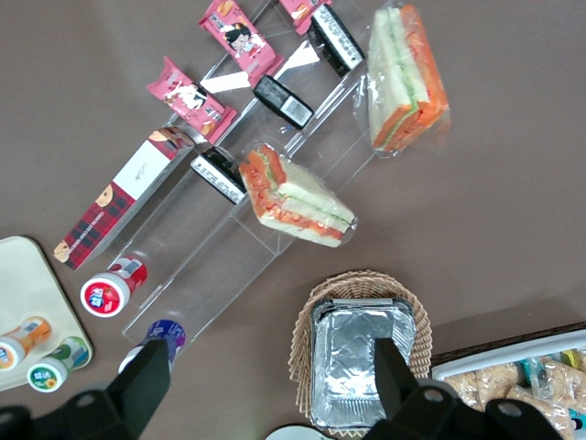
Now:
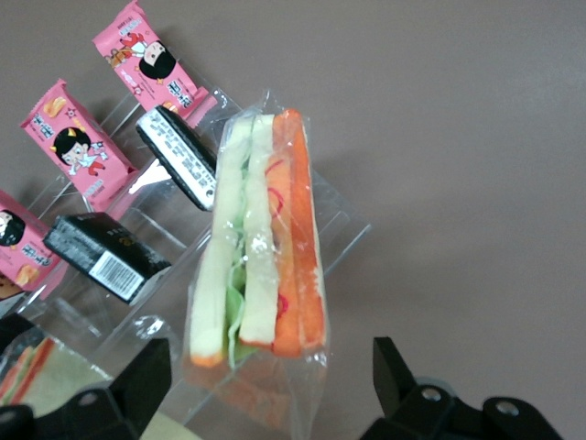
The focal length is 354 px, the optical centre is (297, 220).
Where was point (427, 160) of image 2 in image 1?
[470, 51]
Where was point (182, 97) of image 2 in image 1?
[313, 0]
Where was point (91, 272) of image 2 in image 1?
[281, 109]
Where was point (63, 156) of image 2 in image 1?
[232, 43]
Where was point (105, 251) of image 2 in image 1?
[290, 96]
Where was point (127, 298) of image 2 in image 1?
[302, 125]
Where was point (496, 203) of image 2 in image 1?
[517, 83]
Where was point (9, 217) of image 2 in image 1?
[196, 87]
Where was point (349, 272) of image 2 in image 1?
hidden
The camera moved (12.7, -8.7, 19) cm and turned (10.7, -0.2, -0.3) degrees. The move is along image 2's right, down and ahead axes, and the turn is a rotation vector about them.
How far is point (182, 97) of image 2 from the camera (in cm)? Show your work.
Match in image 1: (313, 0)
Lens distortion: small
Corrected for the turn = (313, 0) rotated by (-10.7, 0.2, 0.3) degrees = (314, 83)
Shift in x = 314 − 182 = 132 px
Pixels from centre = 314 − 297 = 17 px
Depth = (focal length × move right − pixels from centre × move ahead) / shift = (354 × 12.7 − 17 × 19) / 132 = (4495.8 − 323) / 132 = 4172.8 / 132 = 31.6 cm
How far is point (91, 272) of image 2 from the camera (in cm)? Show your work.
Match in image 1: (281, 109)
Lens distortion: small
Corrected for the turn = (281, 109) rotated by (-10.7, 0.2, 0.3) degrees = (283, 178)
Shift in x = 283 − 91 = 192 px
Pixels from centre = 283 − 297 = -14 px
Depth = (focal length × move right − pixels from centre × move ahead) / shift = (354 × 12.7 − (-14) × 19) / 192 = (4495.8 − (-266)) / 192 = 4761.8 / 192 = 24.8 cm
